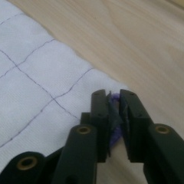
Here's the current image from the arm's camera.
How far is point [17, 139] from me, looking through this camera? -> 12.3 cm
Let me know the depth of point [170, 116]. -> 11.9 cm
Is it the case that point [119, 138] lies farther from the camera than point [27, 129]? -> nope
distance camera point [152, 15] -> 15.8 cm
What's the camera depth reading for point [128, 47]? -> 14.6 cm
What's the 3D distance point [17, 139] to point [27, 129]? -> 1.0 cm
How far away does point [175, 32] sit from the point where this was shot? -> 14.8 cm
